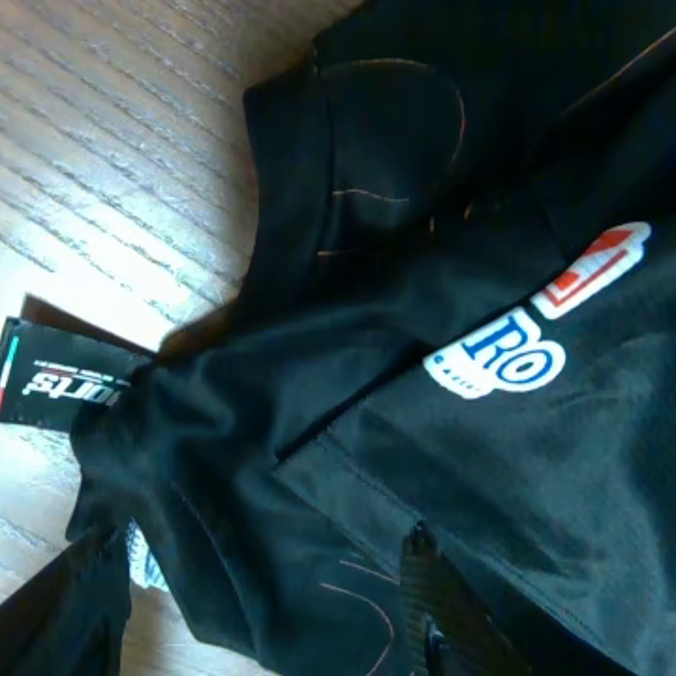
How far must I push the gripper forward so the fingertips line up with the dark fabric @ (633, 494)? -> 4.7 centimetres.
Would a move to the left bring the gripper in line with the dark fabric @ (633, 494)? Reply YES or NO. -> NO.
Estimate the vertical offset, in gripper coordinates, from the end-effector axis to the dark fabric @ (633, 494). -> Down: 2.8 centimetres.
